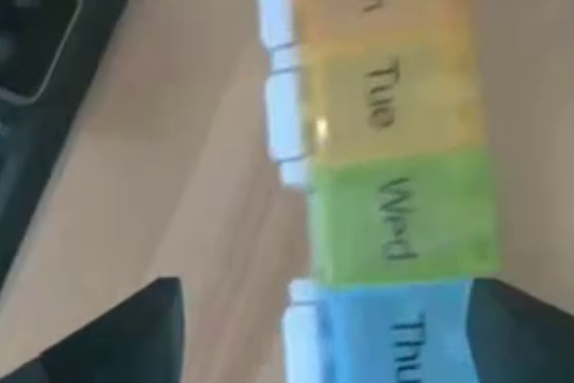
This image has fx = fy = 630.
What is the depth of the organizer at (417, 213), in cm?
15.6
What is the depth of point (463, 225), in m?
0.153
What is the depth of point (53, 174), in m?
0.215
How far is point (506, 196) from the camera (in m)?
0.173
